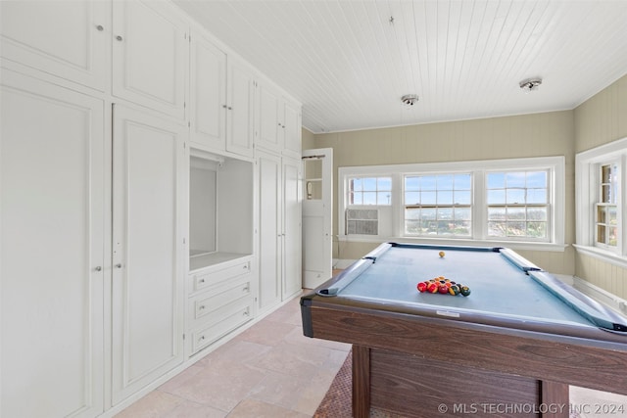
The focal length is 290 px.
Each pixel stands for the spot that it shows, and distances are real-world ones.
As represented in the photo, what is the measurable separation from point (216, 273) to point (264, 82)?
2.09 m

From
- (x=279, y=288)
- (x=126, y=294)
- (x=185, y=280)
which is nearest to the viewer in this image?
(x=126, y=294)

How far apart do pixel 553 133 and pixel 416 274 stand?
3.92 m

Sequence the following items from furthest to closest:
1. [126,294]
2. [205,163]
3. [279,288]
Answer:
[279,288] → [205,163] → [126,294]

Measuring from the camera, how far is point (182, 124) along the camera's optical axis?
7.16ft

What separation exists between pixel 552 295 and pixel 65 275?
2.54 metres

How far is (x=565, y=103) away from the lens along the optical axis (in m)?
4.01

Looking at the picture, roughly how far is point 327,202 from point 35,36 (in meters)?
3.12

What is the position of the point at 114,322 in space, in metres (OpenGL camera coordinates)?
(-1.16, -0.66, -1.70)

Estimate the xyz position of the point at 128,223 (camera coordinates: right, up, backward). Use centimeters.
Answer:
(-113, -9, -178)

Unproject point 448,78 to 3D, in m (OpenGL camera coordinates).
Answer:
(1.52, 1.47, -3.29)

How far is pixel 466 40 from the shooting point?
250 cm

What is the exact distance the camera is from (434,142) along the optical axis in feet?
16.1

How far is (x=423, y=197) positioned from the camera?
16.5 ft

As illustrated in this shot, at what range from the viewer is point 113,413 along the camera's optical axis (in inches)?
66.1

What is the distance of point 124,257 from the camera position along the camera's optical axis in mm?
1760

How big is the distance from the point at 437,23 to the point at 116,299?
9.72 feet

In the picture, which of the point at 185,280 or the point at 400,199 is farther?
the point at 400,199

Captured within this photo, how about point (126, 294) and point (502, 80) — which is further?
point (502, 80)

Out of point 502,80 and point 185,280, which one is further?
point 502,80

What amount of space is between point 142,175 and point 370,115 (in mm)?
3603

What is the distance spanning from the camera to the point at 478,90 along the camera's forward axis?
3.61 m

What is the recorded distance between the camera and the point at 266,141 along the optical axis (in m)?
3.29
